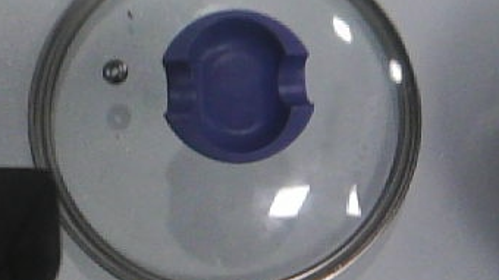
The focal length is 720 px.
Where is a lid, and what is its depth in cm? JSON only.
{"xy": [226, 106], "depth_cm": 27.6}
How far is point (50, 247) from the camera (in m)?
0.099
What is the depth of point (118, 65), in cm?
32.5
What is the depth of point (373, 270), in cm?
31.8
